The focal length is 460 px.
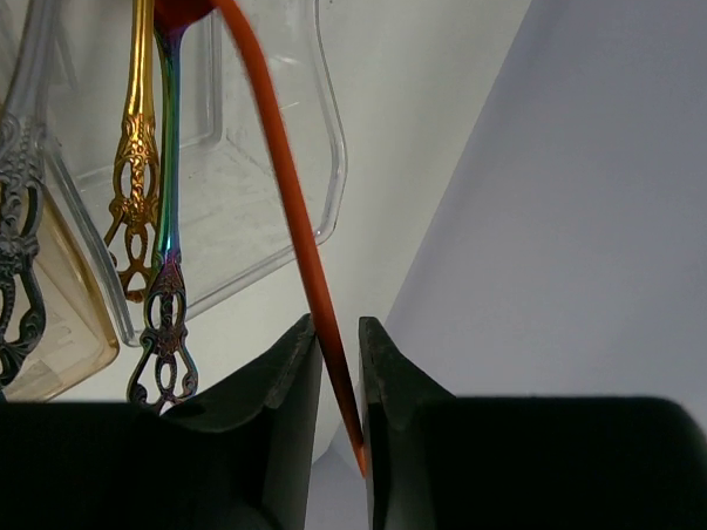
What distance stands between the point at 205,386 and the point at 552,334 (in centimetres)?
33.7

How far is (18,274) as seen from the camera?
87mm

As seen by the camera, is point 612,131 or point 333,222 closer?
point 333,222

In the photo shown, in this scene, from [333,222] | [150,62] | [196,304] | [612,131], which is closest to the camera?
[150,62]

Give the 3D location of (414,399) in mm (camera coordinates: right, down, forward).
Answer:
(11, 23, 78)

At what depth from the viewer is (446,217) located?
482mm

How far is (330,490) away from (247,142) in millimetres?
926

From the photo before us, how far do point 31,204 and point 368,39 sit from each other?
0.176 metres

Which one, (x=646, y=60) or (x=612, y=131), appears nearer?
(x=646, y=60)

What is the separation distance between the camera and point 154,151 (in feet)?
0.401

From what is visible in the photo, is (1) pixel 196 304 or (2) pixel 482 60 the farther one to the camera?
(2) pixel 482 60

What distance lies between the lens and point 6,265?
0.085m

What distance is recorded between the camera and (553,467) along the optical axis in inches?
1.20

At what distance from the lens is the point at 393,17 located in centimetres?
22.1

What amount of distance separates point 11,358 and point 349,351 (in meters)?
0.478

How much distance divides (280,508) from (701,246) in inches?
14.92

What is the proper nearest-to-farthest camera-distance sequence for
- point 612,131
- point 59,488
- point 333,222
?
point 59,488 → point 333,222 → point 612,131

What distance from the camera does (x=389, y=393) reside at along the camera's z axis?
0.081m

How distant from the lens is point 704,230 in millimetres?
328

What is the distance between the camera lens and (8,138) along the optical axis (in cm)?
8.3

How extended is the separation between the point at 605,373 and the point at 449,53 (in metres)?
0.338

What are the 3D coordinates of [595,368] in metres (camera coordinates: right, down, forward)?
(0.237, 0.102, 0.443)

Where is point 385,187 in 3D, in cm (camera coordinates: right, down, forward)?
(2.3, -5.7, 33.5)
